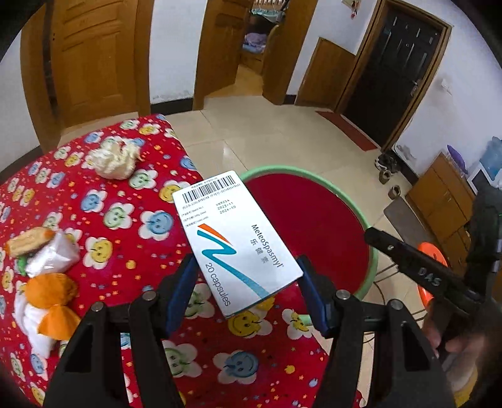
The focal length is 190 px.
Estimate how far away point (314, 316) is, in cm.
7.6
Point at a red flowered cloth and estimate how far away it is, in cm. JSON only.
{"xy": [104, 220], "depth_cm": 17.2}
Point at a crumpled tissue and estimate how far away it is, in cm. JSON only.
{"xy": [114, 160], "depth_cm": 18.2}
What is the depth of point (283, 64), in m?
1.512
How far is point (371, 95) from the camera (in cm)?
173.8
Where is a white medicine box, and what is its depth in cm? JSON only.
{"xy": [234, 238], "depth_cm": 11.0}
